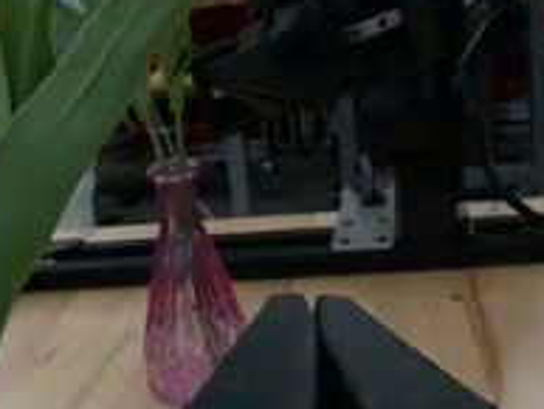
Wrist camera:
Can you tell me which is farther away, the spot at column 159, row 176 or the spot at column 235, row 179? the spot at column 235, row 179
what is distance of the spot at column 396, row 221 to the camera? around 78.7 cm
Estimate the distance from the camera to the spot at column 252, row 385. around 8.1 cm
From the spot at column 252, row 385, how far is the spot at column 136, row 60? around 9.9 cm
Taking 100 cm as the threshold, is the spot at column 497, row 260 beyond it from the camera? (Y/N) N
